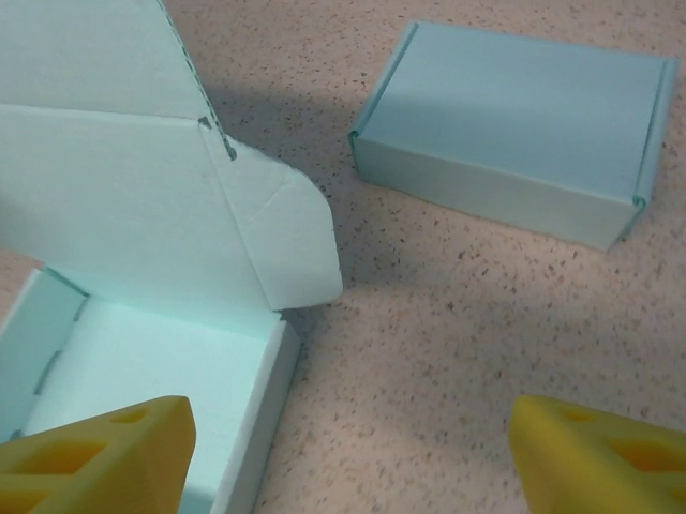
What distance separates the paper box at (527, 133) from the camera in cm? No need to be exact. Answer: The range from the camera to the paper box at (527, 133) is 22 centimetres.
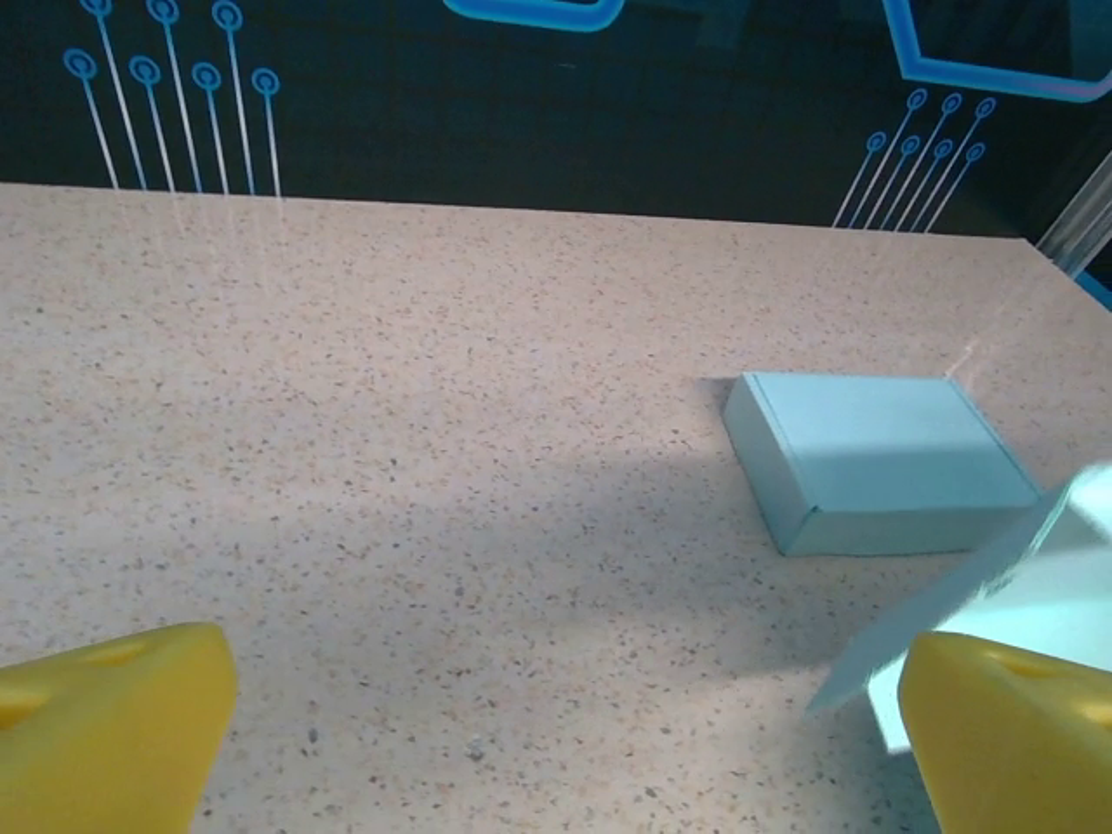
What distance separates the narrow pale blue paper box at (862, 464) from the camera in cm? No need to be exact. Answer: The range from the camera to the narrow pale blue paper box at (862, 464) is 37 centimetres.
